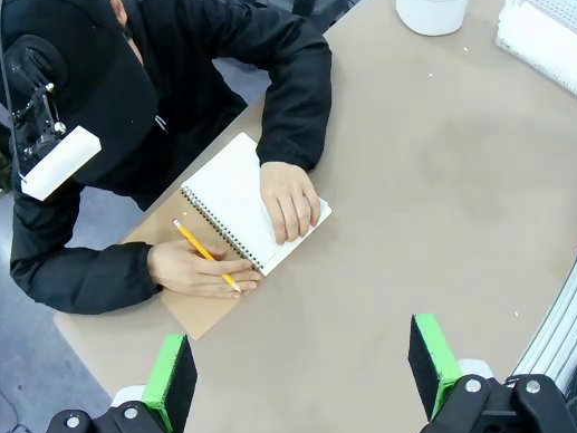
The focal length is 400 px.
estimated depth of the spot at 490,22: 697 mm
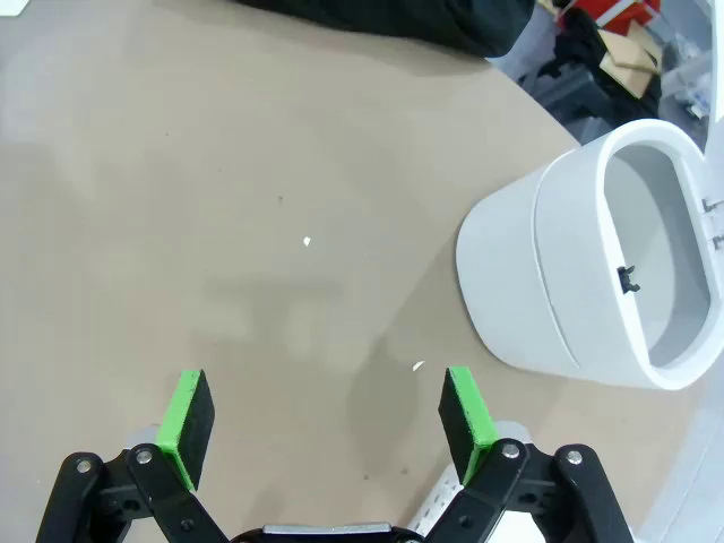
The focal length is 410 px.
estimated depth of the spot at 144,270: 227 mm
